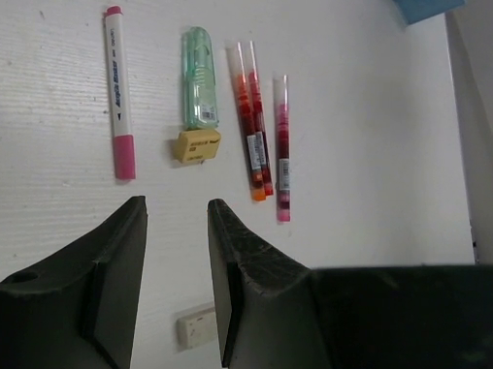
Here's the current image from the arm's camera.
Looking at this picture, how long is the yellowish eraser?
3.6cm or so.
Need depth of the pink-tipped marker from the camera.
Estimated at 25.8cm.
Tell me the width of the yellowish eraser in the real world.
Best guess: 2.5cm.
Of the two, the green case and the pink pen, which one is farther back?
the pink pen
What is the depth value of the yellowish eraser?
Depth: 28.1cm.
